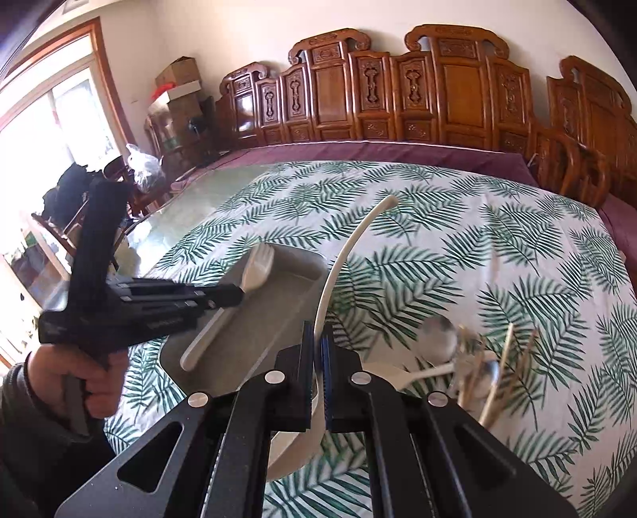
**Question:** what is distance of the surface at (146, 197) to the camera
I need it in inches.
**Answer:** 56.3 inches

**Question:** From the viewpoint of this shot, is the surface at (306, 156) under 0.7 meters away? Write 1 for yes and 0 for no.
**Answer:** 0

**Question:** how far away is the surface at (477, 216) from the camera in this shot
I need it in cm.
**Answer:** 35.3 centimeters

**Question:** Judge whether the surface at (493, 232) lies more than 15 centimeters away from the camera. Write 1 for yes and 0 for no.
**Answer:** 1

